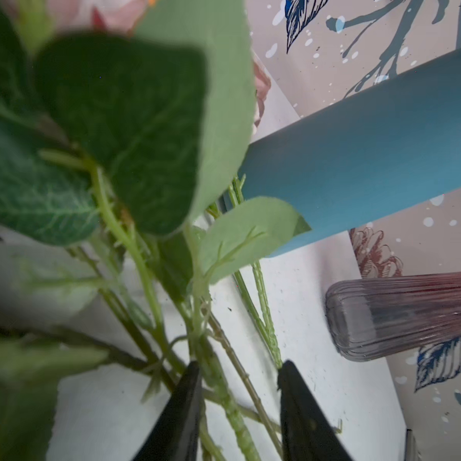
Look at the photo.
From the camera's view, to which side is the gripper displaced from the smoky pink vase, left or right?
Left.
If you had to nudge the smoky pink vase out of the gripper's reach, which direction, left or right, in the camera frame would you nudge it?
Right.
